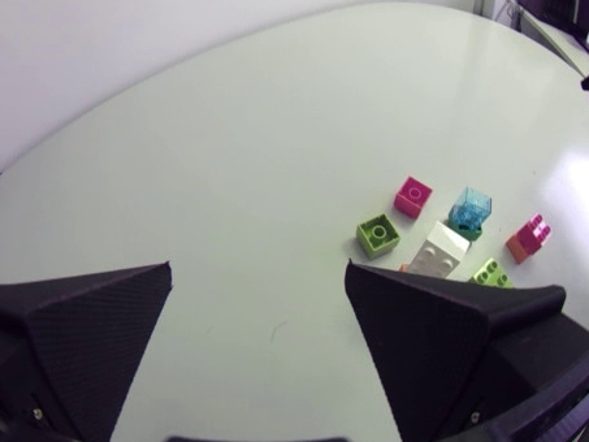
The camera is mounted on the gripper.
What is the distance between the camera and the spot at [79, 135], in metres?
0.434 metres

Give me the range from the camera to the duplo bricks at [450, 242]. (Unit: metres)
0.189 metres

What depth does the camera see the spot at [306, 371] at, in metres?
0.231 metres

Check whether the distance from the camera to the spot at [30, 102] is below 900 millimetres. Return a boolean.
true

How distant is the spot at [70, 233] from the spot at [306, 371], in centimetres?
34.3 centimetres

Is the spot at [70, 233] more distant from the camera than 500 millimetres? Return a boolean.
false

